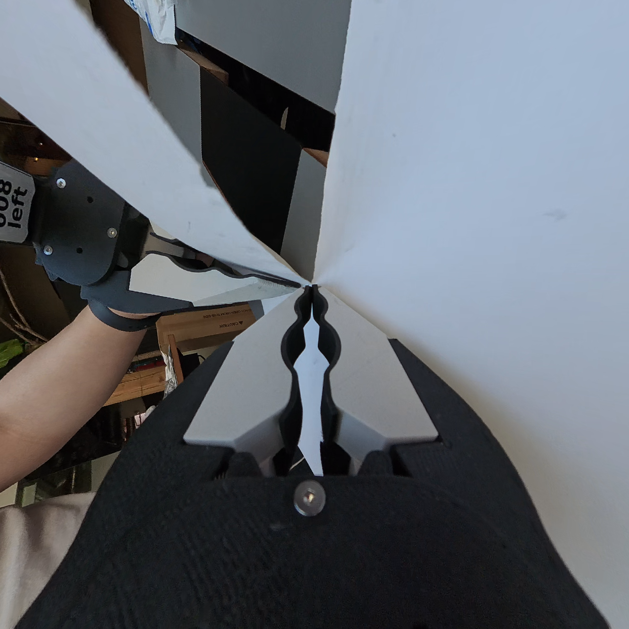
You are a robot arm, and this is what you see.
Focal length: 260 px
Does point (x=506, y=493) lie beyond 10 centimetres of the camera? Yes or no?
Answer: no
does the camera sit more than 3 centimetres from point (x=614, y=63)
Yes or no?
Answer: yes
Depth of point (x=104, y=550) from the viewer? Use centimetres.
Answer: 4.6
For this image, determine the depth of point (x=473, y=562). Use centimetres.
Answer: 4.2
Which has the lower depth value, point (x=342, y=129) or point (x=120, y=170)?
Answer: point (x=120, y=170)
distance from camera to point (x=2, y=261)? Use centimetres.
Answer: 338.4
